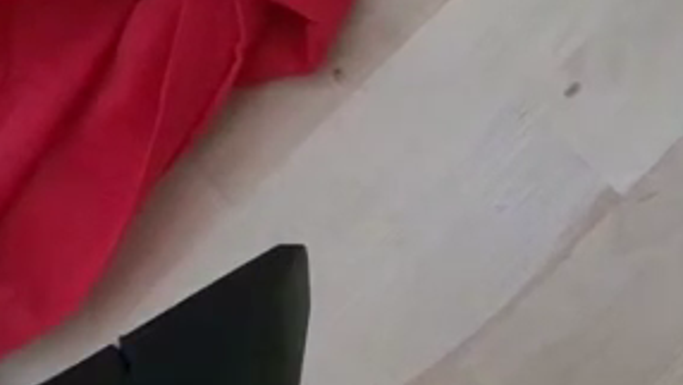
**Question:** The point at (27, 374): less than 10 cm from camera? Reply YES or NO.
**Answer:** NO

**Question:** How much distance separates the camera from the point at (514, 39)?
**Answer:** 26.6 cm

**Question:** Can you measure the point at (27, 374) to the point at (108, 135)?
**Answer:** 9.0 cm

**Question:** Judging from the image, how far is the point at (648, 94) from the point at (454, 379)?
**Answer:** 11.4 cm

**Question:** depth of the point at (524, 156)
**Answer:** 25.7 cm

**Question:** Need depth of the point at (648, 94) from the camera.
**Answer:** 24.9 cm

